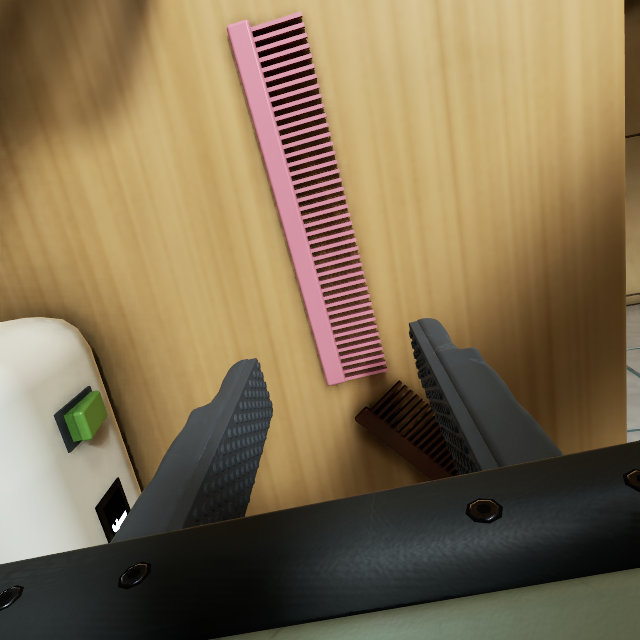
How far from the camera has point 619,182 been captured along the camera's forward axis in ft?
0.700

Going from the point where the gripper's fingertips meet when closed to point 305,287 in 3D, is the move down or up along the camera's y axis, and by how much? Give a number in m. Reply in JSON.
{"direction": "up", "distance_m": 0.034}

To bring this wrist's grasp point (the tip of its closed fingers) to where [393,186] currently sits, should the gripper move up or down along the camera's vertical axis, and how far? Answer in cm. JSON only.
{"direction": "up", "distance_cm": 8.0}

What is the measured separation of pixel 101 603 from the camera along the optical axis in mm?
65

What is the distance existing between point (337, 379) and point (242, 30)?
6.42 inches

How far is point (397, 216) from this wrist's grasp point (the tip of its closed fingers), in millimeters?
82

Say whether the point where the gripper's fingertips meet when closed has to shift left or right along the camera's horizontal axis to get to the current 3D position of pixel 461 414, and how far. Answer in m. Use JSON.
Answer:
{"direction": "right", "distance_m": 0.025}

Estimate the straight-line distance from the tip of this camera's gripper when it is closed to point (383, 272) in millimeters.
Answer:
65

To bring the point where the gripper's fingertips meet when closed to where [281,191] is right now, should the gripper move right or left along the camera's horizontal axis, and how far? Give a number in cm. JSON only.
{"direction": "left", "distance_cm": 2.5}

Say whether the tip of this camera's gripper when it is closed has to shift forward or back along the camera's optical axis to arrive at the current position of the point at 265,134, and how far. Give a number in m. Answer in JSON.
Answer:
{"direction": "forward", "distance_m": 0.024}

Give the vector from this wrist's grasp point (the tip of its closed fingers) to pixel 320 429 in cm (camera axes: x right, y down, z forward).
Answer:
(-0.7, 4.0, 7.1)

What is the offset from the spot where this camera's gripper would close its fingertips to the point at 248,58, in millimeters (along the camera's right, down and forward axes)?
(-38, -129, 16)

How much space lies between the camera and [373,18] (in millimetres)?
198

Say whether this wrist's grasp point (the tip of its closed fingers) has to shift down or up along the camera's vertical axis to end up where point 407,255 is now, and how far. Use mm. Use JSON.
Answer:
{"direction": "up", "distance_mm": 50}

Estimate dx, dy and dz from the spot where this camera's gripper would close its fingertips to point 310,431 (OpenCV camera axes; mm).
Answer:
(-12, 42, 71)

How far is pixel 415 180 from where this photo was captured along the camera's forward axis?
216mm

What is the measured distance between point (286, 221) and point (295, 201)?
0.39 inches

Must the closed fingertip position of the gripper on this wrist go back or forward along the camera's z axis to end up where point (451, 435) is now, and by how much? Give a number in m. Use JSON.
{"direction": "back", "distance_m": 0.067}

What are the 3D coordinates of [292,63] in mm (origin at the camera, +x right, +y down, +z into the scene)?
(-12, -109, 201)
